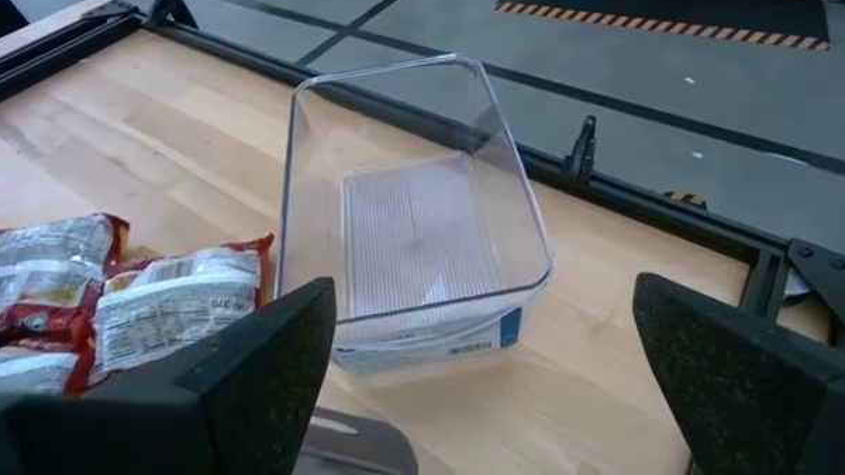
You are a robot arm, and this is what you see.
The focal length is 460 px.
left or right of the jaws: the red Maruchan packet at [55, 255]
left
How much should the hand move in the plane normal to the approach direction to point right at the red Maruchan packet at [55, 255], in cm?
31.9 cm to the left / 9.6 cm down
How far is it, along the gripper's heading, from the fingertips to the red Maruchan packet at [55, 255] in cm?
22.9 cm
